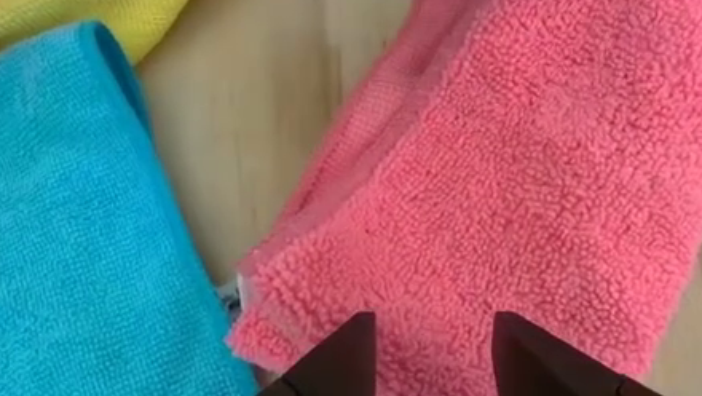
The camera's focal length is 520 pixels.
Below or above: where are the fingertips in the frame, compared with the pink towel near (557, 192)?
Below.
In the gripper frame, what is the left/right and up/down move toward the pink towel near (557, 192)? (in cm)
Right 3.0 centimetres, then up 2.1 centimetres.
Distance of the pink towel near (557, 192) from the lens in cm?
13.1 centimetres.
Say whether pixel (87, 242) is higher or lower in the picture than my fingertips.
Higher.
